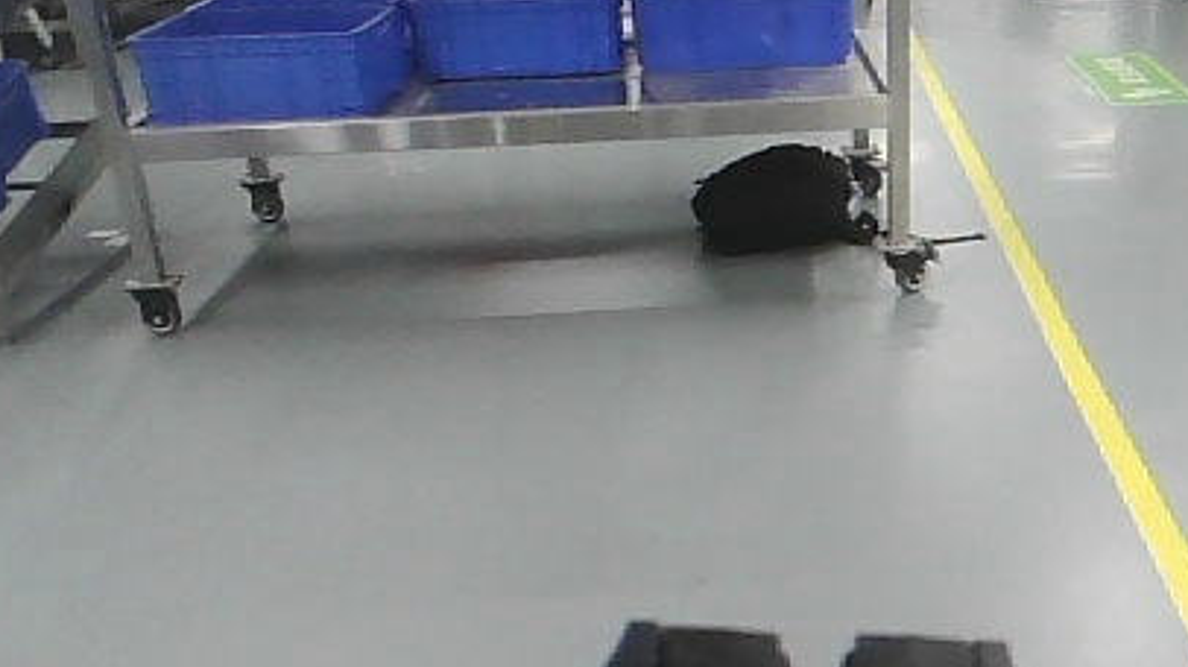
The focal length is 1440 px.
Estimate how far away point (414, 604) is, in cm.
179.4
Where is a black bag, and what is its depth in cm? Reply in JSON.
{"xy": [779, 200], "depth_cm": 293.0}
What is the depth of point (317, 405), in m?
2.349
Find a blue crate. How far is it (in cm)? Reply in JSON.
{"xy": [706, 19], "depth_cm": 284.2}
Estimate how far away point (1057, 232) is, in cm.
302.4
